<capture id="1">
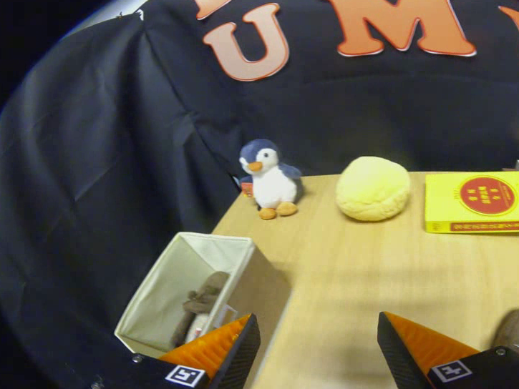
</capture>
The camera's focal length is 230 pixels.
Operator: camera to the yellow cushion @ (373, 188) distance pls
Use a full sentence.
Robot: The image puts the yellow cushion @ (373, 188) at a depth of 42.5 centimetres.
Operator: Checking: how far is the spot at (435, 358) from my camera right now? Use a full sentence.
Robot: From the viewpoint of this photo, the spot at (435, 358) is 5.4 centimetres away.
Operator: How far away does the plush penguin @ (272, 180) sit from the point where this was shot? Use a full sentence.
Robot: The estimated depth of the plush penguin @ (272, 180) from the camera is 60.6 centimetres.
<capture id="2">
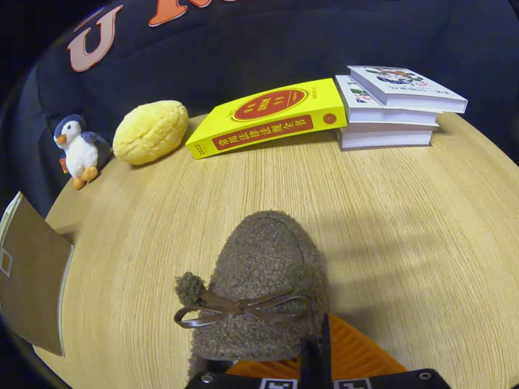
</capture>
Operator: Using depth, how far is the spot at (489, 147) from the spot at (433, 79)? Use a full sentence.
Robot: The distance separating the spot at (489, 147) and the spot at (433, 79) is roughly 32.0 centimetres.
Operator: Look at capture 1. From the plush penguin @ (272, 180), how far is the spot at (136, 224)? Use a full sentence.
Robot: The spot at (136, 224) lies at a distance from the plush penguin @ (272, 180) of about 62.1 centimetres.
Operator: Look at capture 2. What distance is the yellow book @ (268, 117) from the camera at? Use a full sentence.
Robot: The image puts the yellow book @ (268, 117) at a depth of 34.2 centimetres.
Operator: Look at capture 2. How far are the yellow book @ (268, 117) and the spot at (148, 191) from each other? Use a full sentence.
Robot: Measured in 3D, the distance from the yellow book @ (268, 117) to the spot at (148, 191) is 24.1 centimetres.
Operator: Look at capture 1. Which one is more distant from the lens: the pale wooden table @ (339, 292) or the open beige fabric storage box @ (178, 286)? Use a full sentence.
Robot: Of the pale wooden table @ (339, 292) and the open beige fabric storage box @ (178, 286), the one farther from the camera is the open beige fabric storage box.
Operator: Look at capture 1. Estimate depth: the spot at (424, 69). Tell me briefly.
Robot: The spot at (424, 69) sits 40.2 centimetres from the camera.
